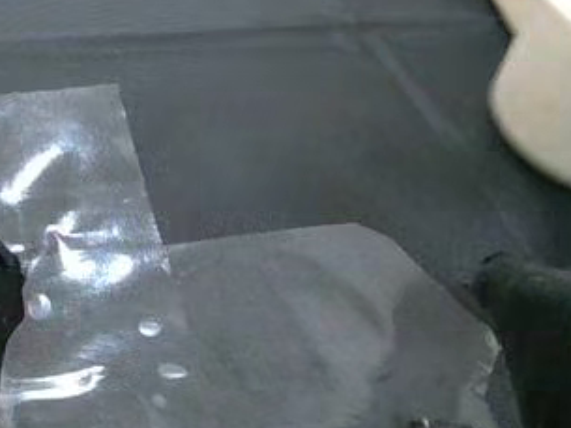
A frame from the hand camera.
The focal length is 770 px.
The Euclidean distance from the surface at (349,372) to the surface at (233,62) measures 105 millimeters.
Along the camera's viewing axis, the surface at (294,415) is 150 millimeters out.
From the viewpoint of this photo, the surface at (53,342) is 149 millimeters away.
